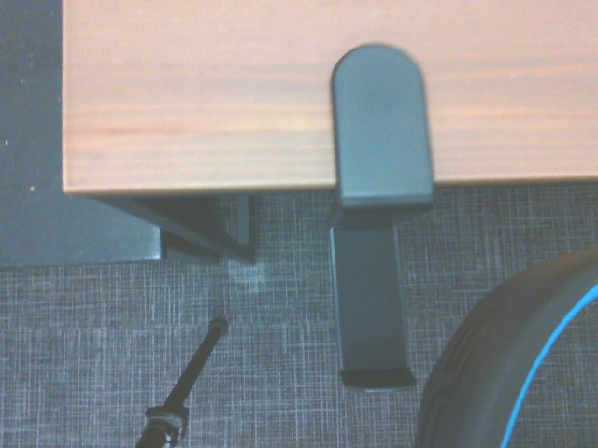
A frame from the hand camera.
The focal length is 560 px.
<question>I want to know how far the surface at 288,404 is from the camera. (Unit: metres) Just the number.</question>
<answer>0.939</answer>
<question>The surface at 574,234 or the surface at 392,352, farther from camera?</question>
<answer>surface at 574,234</answer>
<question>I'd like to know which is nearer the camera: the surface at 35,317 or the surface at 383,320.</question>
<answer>surface at 383,320</answer>
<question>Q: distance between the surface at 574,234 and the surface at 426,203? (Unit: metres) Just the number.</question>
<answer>0.849</answer>
